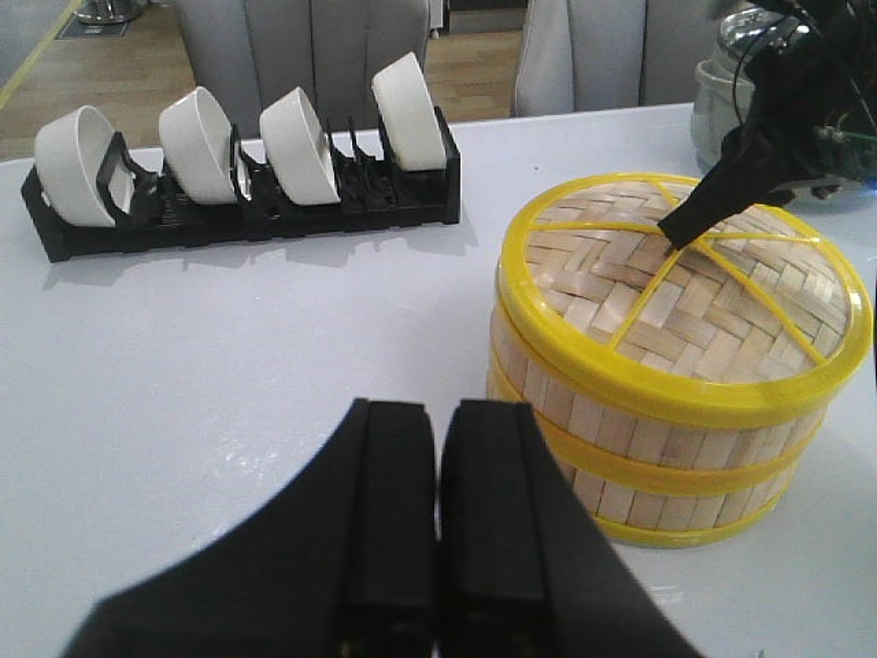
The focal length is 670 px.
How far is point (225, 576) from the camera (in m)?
0.07
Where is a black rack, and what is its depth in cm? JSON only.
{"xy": [385, 198], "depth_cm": 71.0}
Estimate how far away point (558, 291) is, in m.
0.39
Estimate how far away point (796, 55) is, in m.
0.32
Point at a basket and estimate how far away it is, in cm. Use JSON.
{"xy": [680, 376], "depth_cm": 35.3}
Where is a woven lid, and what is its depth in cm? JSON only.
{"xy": [737, 329], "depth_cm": 37.2}
